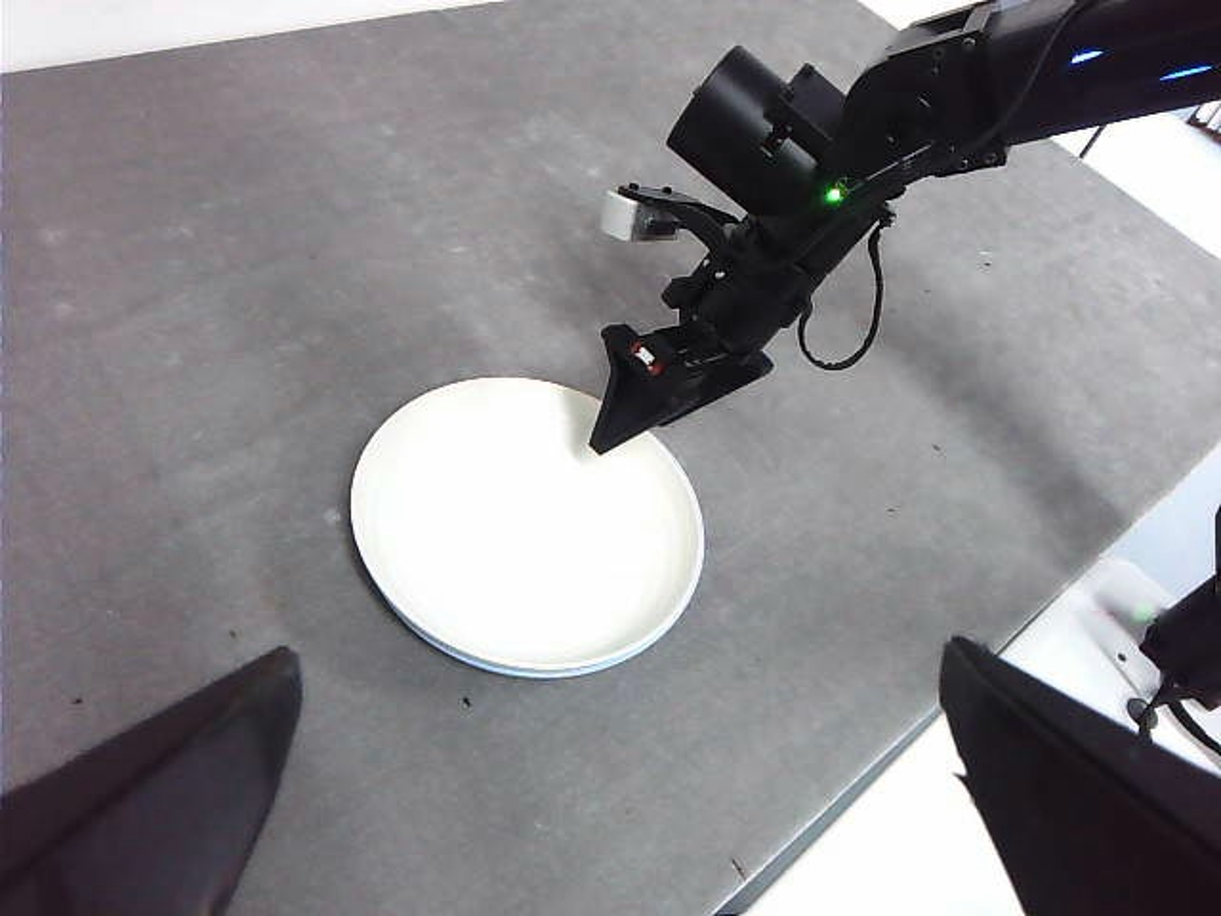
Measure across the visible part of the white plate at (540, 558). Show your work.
Real size ~ 20.9 cm
Opposite edges: (375, 433), (672, 622)
Size in the image = sqrt((672 - 375)**2 + (622 - 433)**2) = 352 px
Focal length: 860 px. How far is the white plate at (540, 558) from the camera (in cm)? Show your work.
Depth = focal length * real size / size in the image = 860 * 20.9 / 352 = 51.1 cm
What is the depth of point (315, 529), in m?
0.492
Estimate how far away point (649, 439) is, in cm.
56.7
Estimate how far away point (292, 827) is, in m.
0.397
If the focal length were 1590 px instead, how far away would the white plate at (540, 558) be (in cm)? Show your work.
Depth = focal length * real size / size in the image = 1590 * 20.9 / 352 = 94.4 cm
